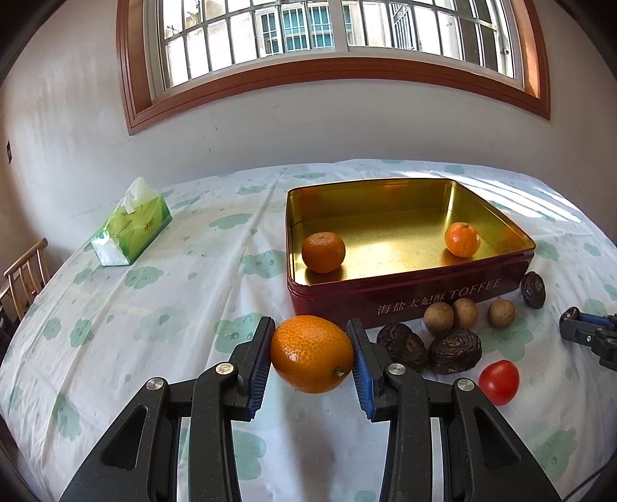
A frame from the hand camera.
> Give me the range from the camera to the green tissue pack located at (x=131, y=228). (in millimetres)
288 millimetres
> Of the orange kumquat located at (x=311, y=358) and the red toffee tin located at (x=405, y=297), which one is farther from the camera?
The red toffee tin
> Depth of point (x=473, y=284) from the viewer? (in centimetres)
15.6 centimetres
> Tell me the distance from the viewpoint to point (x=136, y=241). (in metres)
0.293 metres
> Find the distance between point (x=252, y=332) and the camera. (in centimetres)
17.8 centimetres
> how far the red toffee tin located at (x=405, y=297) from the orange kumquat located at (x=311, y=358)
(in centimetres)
9.5 centimetres
